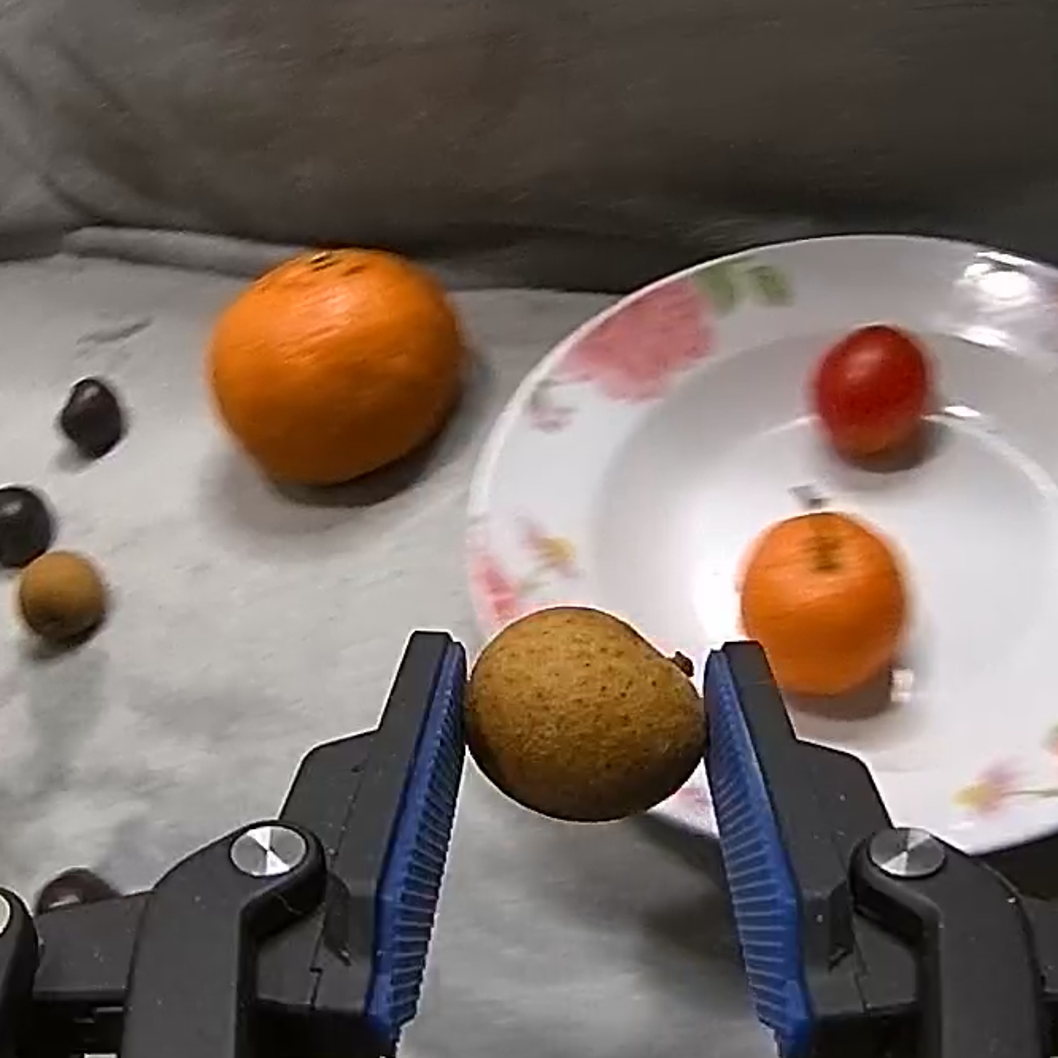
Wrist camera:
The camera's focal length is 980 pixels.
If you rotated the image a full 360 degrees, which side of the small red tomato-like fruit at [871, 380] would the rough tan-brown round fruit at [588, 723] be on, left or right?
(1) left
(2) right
1

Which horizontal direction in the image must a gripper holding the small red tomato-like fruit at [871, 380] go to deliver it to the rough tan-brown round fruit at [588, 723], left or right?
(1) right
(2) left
2

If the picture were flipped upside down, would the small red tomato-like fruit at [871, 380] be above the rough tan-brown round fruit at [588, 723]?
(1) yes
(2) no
2

